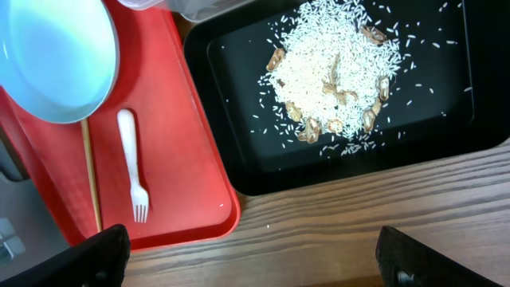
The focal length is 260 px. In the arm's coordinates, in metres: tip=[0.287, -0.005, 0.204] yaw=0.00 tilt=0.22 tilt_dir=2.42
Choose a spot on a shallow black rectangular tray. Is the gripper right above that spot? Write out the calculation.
Shallow black rectangular tray: at (229, 51)
Going straight down, the gripper lands at: (283, 122)
Error right in the picture ≈ -0.062 m
Error up in the picture ≈ 0.077 m
Picture right, in the arm's axes = (cos(yaw), sin(yaw)) = (cos(0.00), sin(0.00)) = (1.000, 0.000)
Picture up, in the arm's axes = (-sin(yaw), cos(yaw)) = (0.000, 1.000)
Move = error right · picture right + error up · picture up = -0.062 · (1.000, 0.000) + 0.077 · (0.000, 1.000) = (-0.062, 0.077) m
Goal = tip + move = (0.287, -0.005) + (-0.062, 0.077) = (0.225, 0.072) m
Length of the move = √((-0.062)² + 0.077²) = 0.099 m
Lined up (within 0.02 m)? 0.099 ≥ 0.02, so no
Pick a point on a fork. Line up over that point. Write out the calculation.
Fork: at (124, 115)
Going straight down, the gripper lands at: (283, 122)
Error right in the picture ≈ -0.198 m
Error up in the picture ≈ 0.001 m
Picture right, in the arm's axes = (cos(yaw), sin(yaw)) = (cos(0.00), sin(0.00)) = (1.000, 0.000)
Picture up, in the arm's axes = (-sin(yaw), cos(yaw)) = (0.000, 1.000)
Move = error right · picture right + error up · picture up = -0.198 · (1.000, 0.000) + 0.001 · (0.000, 1.000) = (-0.198, 0.001) m
Goal = tip + move = (0.287, -0.005) + (-0.198, 0.001) = (0.089, -0.004) m
Length of the move = √((-0.198)² + 0.001²) = 0.198 m
Already lined up (within 0.02 m)? 0.198 ≥ 0.02, so no
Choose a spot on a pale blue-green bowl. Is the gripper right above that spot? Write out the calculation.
Pale blue-green bowl: at (59, 43)
Going straight down, the gripper lands at: (283, 122)
Error right in the picture ≈ -0.277 m
Error up in the picture ≈ 0.088 m
Picture right, in the arm's axes = (cos(yaw), sin(yaw)) = (cos(0.00), sin(0.00)) = (1.000, 0.000)
Picture up, in the arm's axes = (-sin(yaw), cos(yaw)) = (0.000, 1.000)
Move = error right · picture right + error up · picture up = -0.277 · (1.000, 0.000) + 0.088 · (0.000, 1.000) = (-0.277, 0.088) m
Goal = tip + move = (0.287, -0.005) + (-0.277, 0.088) = (0.010, 0.083) m
Length of the move = √((-0.277)² + 0.088²) = 0.291 m
Lined up (within 0.02 m)? 0.291 ≥ 0.02, so no
